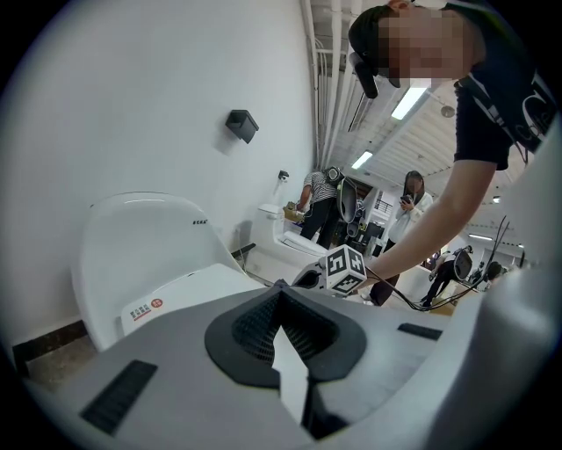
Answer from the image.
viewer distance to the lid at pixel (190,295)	22.3 cm
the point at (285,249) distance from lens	105.7 cm
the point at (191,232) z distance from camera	33.0 cm
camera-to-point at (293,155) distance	185.9 cm
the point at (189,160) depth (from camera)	50.0 cm
